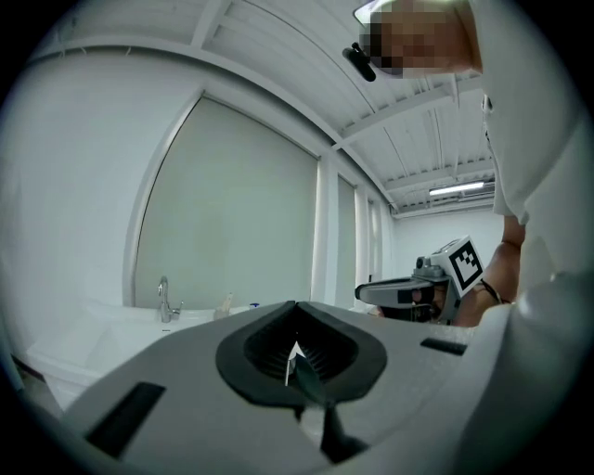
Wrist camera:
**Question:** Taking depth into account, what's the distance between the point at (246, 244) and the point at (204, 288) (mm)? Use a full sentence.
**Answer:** The point at (204, 288) lies at a distance from the point at (246, 244) of about 450 mm.

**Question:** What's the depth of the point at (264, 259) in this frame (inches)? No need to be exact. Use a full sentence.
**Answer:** The camera is separated from the point at (264, 259) by 46 in.

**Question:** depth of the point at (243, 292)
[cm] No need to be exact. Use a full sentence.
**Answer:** From the viewpoint of this photo, the point at (243, 292) is 102 cm away.

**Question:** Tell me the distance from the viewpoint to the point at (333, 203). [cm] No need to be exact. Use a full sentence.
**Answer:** In camera coordinates, the point at (333, 203) has a depth of 166 cm.

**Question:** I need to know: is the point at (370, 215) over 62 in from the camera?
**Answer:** Yes

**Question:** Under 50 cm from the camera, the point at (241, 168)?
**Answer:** No

